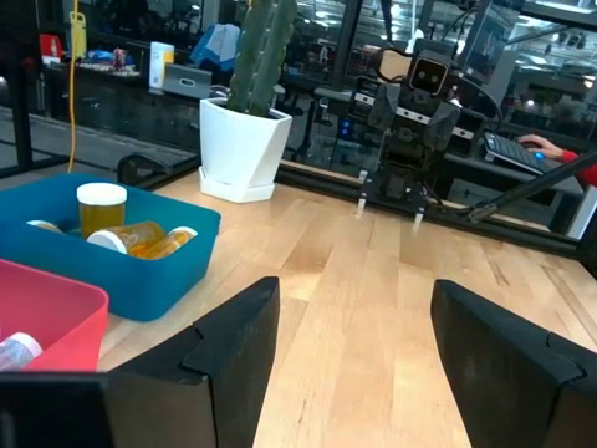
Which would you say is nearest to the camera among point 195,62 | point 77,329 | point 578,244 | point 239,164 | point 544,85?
point 77,329

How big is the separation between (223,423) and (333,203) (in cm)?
69.4

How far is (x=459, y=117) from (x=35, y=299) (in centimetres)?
51.3

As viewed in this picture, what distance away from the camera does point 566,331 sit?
46.8 centimetres

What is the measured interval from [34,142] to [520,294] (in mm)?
3669

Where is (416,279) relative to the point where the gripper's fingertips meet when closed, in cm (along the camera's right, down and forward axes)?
(13.9, 5.3, 41.4)

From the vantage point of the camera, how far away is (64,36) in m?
2.303

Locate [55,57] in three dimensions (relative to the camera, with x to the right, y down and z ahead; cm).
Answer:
(-125.6, -86.0, 215.0)

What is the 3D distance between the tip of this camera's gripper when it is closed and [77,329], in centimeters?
20.1

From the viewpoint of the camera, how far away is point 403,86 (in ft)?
1.843

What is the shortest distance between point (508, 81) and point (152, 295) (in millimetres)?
3240

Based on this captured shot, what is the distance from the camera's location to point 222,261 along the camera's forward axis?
1.568 feet

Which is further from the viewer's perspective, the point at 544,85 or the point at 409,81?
the point at 544,85

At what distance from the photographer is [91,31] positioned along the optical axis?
2473mm

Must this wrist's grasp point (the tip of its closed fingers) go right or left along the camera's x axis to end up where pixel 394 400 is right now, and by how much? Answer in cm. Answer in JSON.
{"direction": "right", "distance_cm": 6.3}

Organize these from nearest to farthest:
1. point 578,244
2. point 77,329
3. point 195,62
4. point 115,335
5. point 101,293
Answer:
1. point 77,329
2. point 101,293
3. point 115,335
4. point 578,244
5. point 195,62

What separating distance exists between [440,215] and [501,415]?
71.4cm

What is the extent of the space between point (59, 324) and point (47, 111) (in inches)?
154.84

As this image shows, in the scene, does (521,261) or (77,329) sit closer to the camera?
(77,329)

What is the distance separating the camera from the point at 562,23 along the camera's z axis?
2678mm

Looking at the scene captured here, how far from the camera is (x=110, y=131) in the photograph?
3576 millimetres

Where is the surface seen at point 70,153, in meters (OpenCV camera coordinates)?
(-1.715, -0.529, 3.123)

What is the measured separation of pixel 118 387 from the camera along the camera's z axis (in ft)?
0.125

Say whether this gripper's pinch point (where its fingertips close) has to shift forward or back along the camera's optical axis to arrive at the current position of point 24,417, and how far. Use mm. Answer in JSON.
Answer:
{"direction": "back", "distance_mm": 72}

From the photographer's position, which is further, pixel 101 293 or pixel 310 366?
pixel 310 366

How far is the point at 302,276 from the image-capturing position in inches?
18.89

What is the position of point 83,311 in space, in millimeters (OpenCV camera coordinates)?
(-149, 61, 287)
